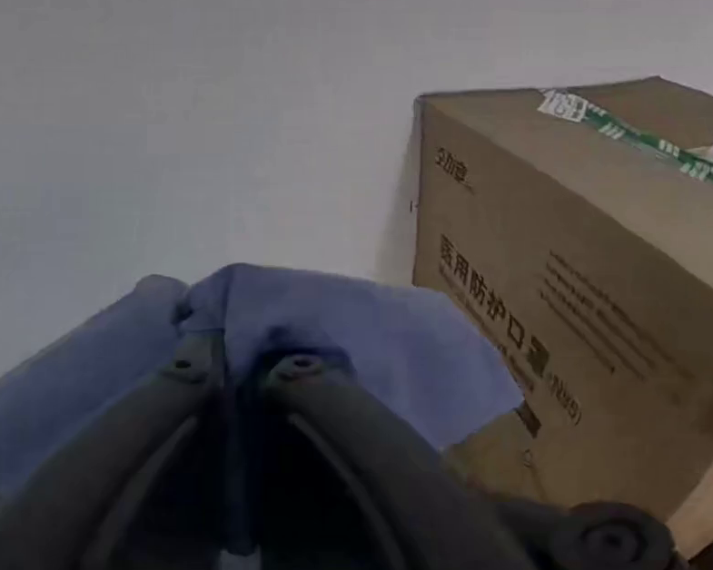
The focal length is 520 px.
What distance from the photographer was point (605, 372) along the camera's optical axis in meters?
0.47

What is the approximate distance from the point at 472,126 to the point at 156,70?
0.43 m

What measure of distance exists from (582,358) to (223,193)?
53.0cm

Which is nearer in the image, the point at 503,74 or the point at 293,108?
the point at 293,108

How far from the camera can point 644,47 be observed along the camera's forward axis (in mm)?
829

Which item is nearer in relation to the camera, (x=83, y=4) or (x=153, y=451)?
(x=153, y=451)

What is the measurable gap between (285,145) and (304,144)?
0.03 m

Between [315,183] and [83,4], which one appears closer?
[83,4]

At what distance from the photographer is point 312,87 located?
0.69 metres

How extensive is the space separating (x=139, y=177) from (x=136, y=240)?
4.19 inches

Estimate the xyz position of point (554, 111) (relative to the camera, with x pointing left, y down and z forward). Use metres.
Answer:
(-0.307, -0.238, 0.721)

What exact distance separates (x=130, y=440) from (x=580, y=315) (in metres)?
0.50

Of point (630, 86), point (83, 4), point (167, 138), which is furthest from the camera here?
point (630, 86)

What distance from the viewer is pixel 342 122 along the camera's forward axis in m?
0.73

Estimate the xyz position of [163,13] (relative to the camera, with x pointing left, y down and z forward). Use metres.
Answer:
(0.247, -0.349, 0.567)

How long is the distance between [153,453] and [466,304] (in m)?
0.70

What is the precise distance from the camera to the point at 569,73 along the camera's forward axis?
80.8 cm

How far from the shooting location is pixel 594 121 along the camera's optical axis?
0.68 metres

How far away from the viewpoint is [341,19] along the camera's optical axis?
0.65 m

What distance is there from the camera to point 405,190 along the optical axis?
2.738 ft

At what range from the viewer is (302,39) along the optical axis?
648mm

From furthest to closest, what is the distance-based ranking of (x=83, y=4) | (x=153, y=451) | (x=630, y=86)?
(x=630, y=86) → (x=83, y=4) → (x=153, y=451)

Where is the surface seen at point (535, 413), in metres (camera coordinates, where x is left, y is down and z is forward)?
(-0.214, 0.160, 0.602)
